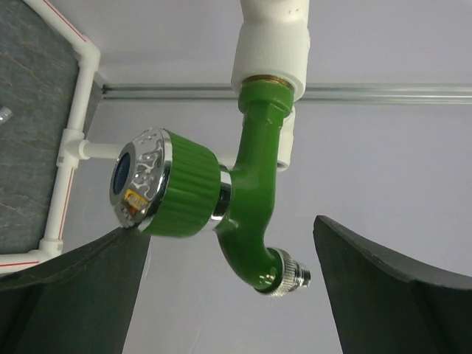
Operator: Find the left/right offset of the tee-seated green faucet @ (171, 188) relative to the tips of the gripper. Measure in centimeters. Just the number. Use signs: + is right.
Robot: -1.9
